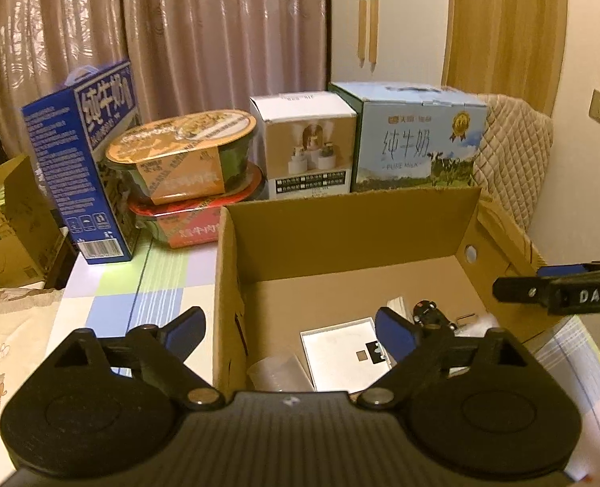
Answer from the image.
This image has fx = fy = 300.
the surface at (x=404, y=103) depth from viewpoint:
37.6 centimetres.
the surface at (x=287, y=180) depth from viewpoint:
41.8 centimetres.
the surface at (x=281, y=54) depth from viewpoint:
109.5 centimetres.
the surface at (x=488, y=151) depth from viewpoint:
58.9 centimetres.
